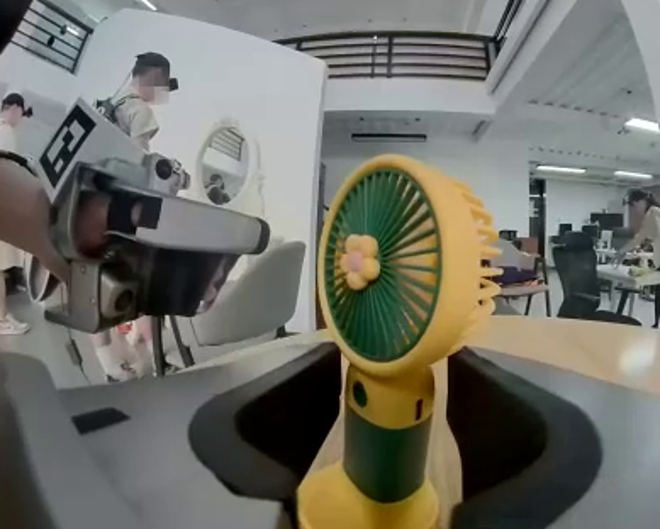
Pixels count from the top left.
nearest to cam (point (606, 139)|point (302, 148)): point (302, 148)
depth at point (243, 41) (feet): 5.6
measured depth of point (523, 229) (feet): 11.0
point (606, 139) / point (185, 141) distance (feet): 19.2
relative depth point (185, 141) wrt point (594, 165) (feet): -4.0
